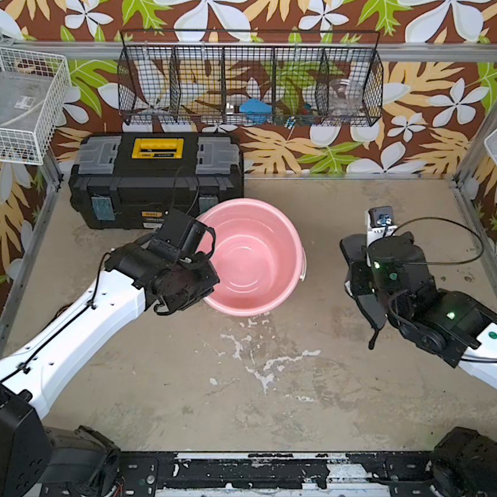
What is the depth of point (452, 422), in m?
0.822
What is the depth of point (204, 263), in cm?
73.0
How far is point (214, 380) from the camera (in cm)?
87.3
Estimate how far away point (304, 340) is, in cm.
92.4
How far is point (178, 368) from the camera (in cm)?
89.7
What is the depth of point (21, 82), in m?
0.948
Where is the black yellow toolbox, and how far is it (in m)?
(122, 181), 0.983 m
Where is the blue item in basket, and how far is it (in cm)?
(256, 110), 96.2 cm
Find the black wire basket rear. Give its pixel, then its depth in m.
(187, 75), 0.987 m
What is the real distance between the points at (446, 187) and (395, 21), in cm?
53.0
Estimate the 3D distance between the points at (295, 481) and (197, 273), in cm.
41.7
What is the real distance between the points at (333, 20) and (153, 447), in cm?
93.7
